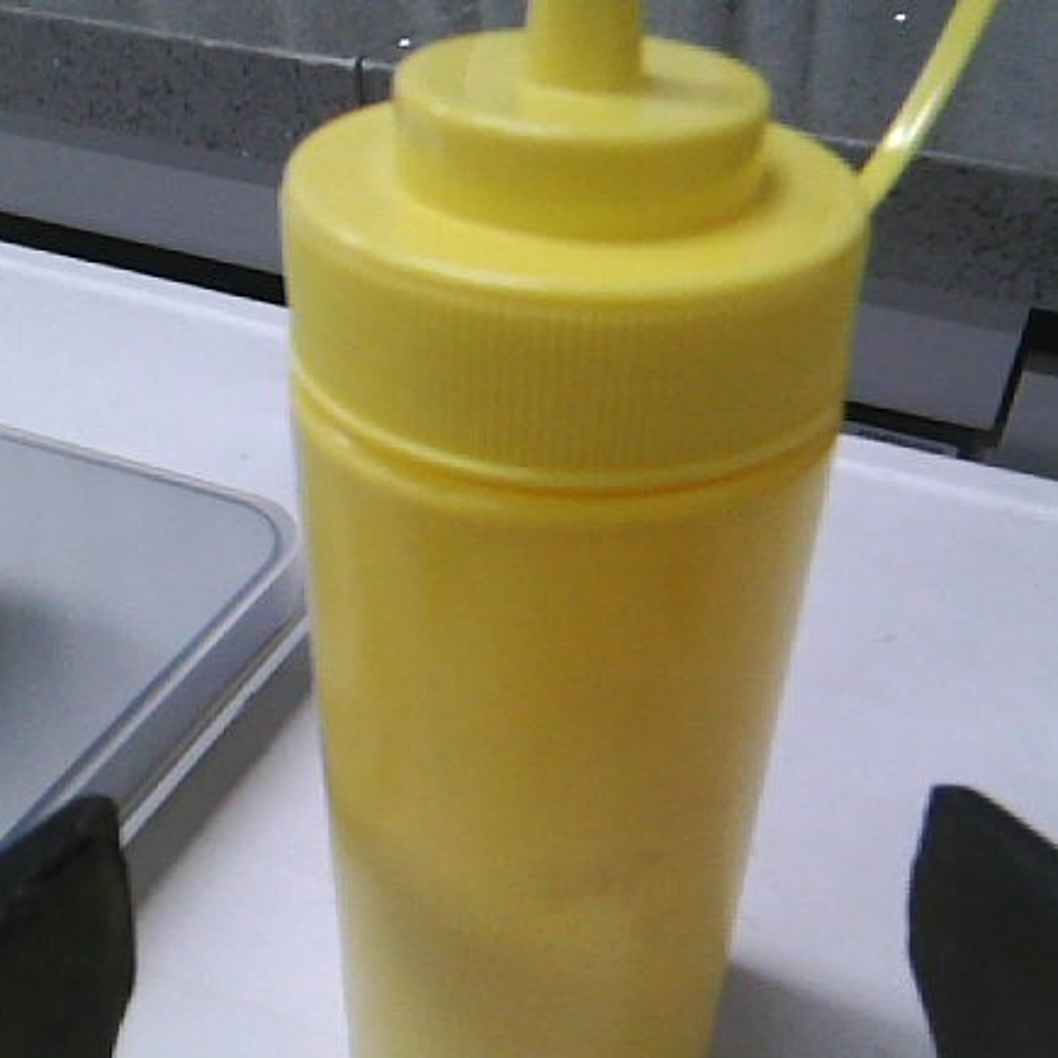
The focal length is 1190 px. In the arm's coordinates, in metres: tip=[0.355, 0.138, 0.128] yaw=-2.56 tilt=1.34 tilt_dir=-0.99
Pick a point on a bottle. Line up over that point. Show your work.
Bottle: pixel (572, 273)
Going straight down, the gripper lands: below the image
Offset right in the image ≈ 0.000 m
Offset up in the image ≈ 0.022 m
Image right, in the arm's axes = (cos(yaw), sin(yaw)) = (cos(-2.56), sin(-2.56)) = (-0.836, -0.549)
Image up, in the arm's axes = (-sin(yaw), cos(yaw)) = (0.549, -0.836)
Move = offset right × image right + offset up × image up = 0.000 × (-0.836, -0.549) + 0.022 × (0.549, -0.836) = (0.012, -0.018) m
Target = tip + move = (0.355, 0.138) + (0.012, -0.018) = (0.367, 0.120) m
Distance to move = √(0.012² + (-0.018)²) = 0.022 m
Lined up before the move (within 0.02 m)? 0.022 ≥ 0.02, so no
